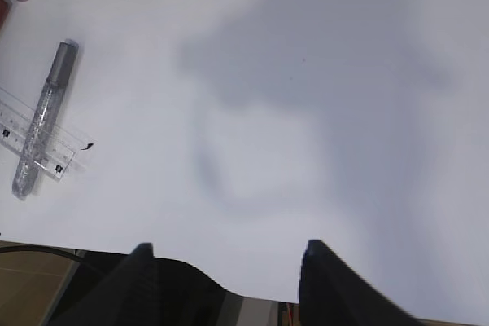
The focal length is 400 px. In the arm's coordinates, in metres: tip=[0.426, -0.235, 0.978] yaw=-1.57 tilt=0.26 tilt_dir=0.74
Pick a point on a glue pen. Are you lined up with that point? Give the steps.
Glue pen: at (45, 116)
Spot straight below the gripper: (264, 144)
Error right in the image ≈ -0.168 m
Error up in the image ≈ 0.019 m
Image right, in the arm's axes = (cos(yaw), sin(yaw)) = (cos(-1.57), sin(-1.57)) = (0.001, -1.000)
Image up, in the arm's axes = (-sin(yaw), cos(yaw)) = (1.000, 0.001)
Move = error right × image right + error up × image up = -0.168 × (0.001, -1.000) + 0.019 × (1.000, 0.001) = (0.019, 0.168) m
New position = tip + move = (0.426, -0.235) + (0.019, 0.168) = (0.445, -0.067) m
Distance to move = √(0.019² + 0.168²) = 0.169 m
Lined up (within 0.02 m)? 0.169 ≥ 0.02, so no
